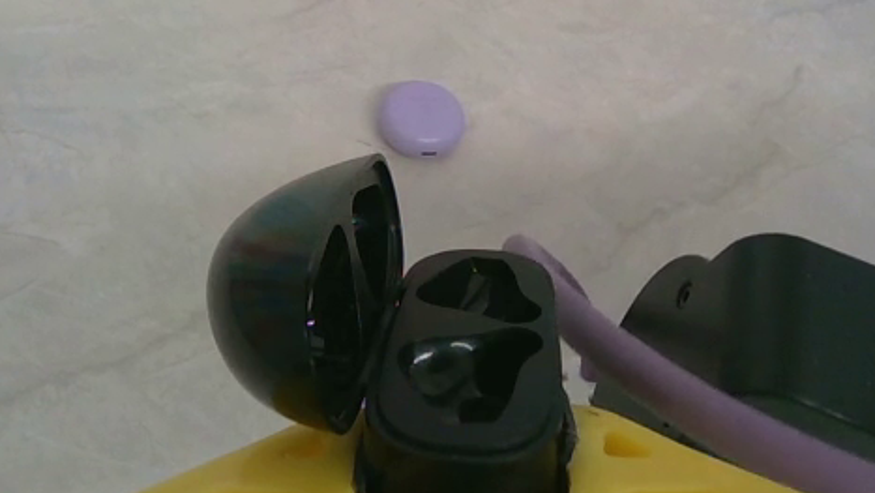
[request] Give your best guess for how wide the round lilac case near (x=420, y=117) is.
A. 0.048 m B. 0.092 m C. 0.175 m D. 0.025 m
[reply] A
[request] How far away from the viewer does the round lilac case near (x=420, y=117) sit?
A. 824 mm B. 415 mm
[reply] B
